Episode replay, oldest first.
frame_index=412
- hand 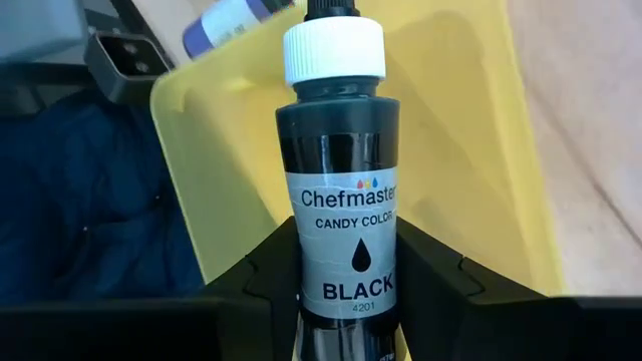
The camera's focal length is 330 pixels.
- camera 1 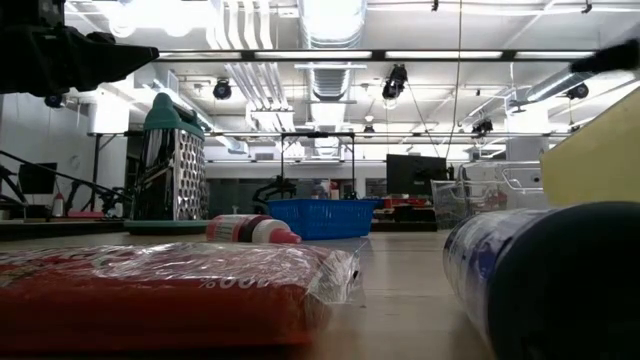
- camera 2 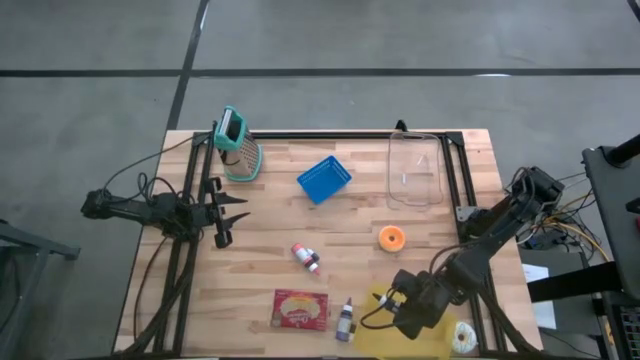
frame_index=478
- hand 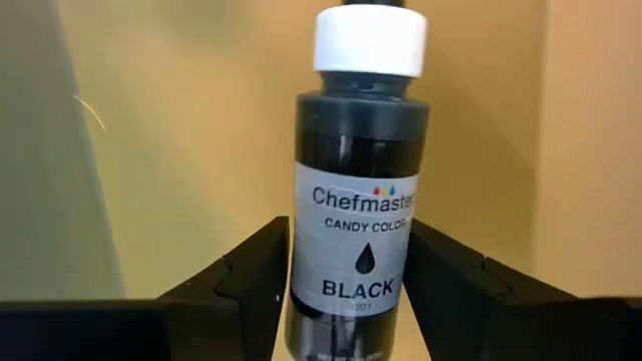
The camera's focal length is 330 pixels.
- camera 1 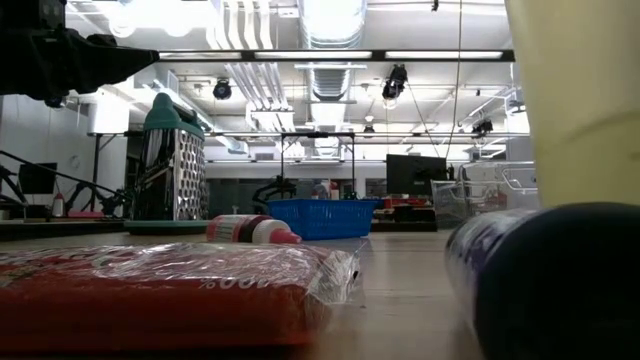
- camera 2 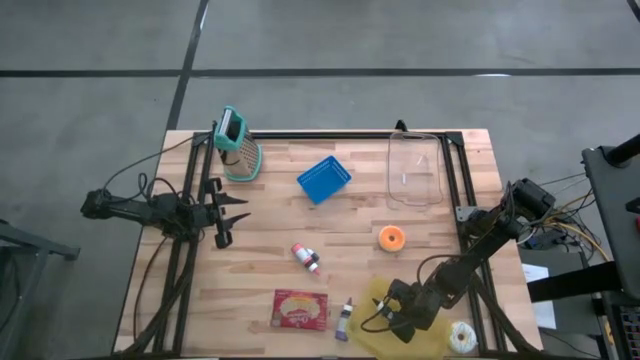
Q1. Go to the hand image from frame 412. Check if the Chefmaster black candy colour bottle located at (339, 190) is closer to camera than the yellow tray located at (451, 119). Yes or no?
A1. Yes

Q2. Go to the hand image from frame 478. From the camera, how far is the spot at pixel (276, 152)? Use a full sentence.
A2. In camera coordinates, the spot at pixel (276, 152) has a depth of 138 mm.

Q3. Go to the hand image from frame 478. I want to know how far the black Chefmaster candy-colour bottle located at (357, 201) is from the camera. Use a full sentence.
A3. The z-distance from the camera to the black Chefmaster candy-colour bottle located at (357, 201) is 77 mm.

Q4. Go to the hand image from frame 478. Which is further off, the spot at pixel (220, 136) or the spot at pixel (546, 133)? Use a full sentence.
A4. From the camera's viewpoint, the farther of the spot at pixel (220, 136) and the spot at pixel (546, 133) is the spot at pixel (220, 136).

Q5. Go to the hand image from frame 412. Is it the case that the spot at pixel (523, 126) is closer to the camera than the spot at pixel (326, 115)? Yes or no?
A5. No

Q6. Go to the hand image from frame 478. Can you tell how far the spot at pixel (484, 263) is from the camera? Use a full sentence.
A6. Looking through the camera, the spot at pixel (484, 263) is about 71 mm away.

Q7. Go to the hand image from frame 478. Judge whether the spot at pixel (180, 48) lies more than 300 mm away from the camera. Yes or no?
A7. No

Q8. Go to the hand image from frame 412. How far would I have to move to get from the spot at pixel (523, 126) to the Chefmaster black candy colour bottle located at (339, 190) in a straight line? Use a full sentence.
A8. The distance of the spot at pixel (523, 126) from the Chefmaster black candy colour bottle located at (339, 190) is about 139 mm.

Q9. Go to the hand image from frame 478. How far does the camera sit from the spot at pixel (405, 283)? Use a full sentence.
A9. Seen from the camera, the spot at pixel (405, 283) lies at a depth of 97 mm.

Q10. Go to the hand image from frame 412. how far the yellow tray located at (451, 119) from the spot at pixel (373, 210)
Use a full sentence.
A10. Going straight from the yellow tray located at (451, 119) to the spot at pixel (373, 210) covers 126 mm.

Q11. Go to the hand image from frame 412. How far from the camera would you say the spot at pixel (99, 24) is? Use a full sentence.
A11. The estimated depth of the spot at pixel (99, 24) from the camera is 303 mm.

